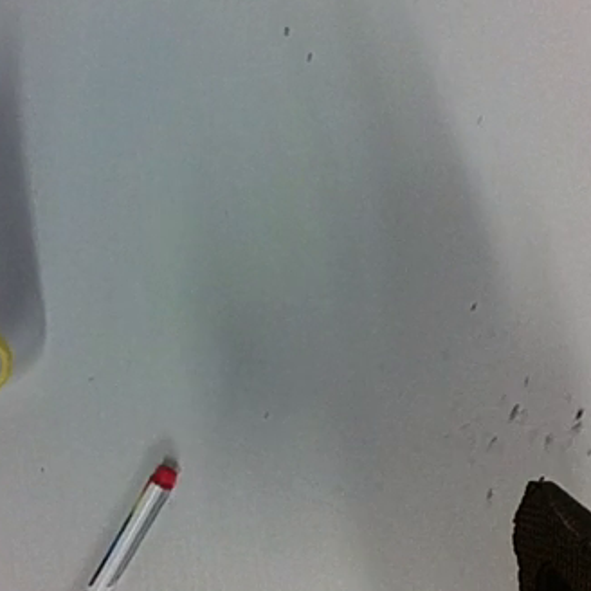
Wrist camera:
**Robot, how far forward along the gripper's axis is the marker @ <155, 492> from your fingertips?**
It's 4.1 inches.

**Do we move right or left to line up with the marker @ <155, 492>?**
Left!

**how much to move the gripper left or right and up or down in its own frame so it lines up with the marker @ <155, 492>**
It's 1.6 inches to the left and 5.0 inches down.

